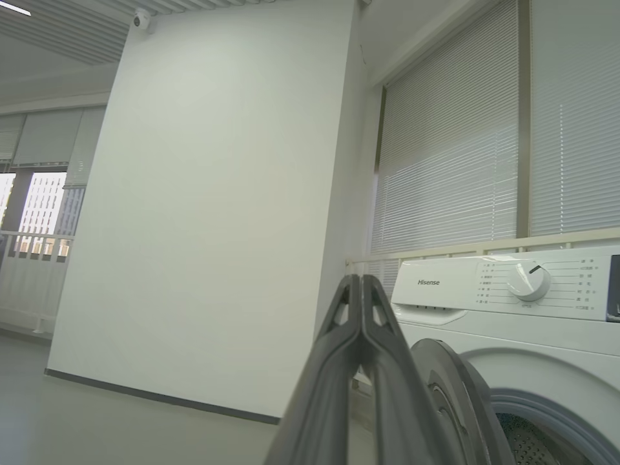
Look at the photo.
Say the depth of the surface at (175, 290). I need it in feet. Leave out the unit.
5.7
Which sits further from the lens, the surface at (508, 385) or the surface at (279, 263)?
surface at (279, 263)
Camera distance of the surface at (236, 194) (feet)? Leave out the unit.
5.7
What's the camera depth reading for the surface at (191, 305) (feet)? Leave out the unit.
5.5
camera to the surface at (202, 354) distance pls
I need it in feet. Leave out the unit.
5.3
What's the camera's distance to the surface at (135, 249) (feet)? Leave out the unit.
6.1
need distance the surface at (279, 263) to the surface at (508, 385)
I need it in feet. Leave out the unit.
4.2
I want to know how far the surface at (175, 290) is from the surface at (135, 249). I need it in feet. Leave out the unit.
1.2
